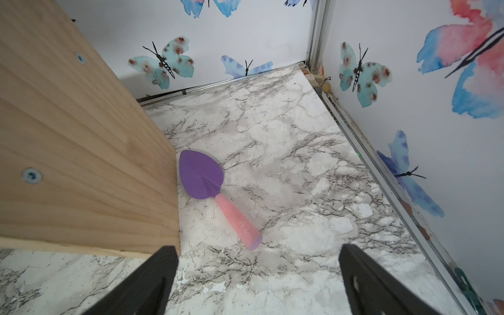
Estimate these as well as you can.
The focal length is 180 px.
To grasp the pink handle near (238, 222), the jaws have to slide left.
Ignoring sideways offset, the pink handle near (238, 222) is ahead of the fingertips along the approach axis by 12.9 cm.
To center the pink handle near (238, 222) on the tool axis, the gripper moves 2.3 cm to the left and 10.9 cm down.
